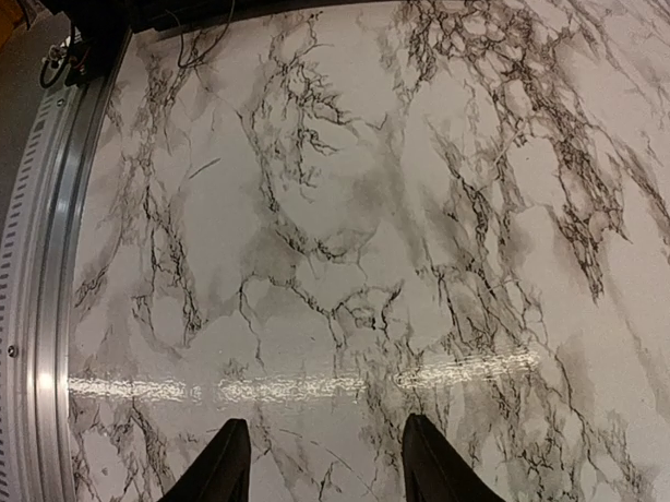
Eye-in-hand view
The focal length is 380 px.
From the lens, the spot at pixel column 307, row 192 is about 25 cm away.
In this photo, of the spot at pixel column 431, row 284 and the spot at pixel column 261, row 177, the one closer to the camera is the spot at pixel column 431, row 284.
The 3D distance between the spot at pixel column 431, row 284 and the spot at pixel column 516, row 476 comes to 13 cm.
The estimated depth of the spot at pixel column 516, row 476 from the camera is 18 cm.
